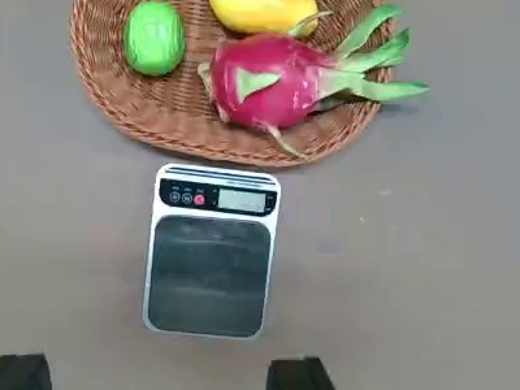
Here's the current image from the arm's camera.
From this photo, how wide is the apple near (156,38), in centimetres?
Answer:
approximately 6.5 cm
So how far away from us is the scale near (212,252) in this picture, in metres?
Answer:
approximately 0.600 m
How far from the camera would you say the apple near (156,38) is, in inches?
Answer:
approximately 20.5 in
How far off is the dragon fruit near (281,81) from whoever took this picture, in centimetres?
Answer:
approximately 47.9 cm
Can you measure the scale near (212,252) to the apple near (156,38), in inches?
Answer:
approximately 9.8 in
